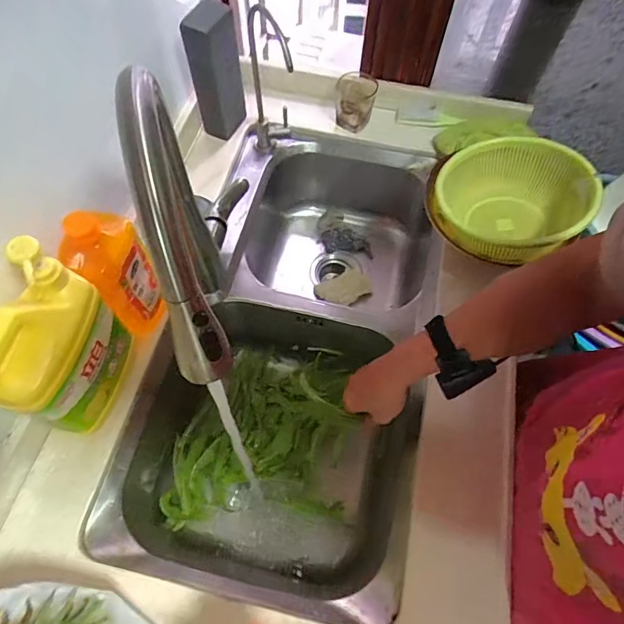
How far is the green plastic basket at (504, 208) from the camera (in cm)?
64.0
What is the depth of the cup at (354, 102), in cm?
78.3
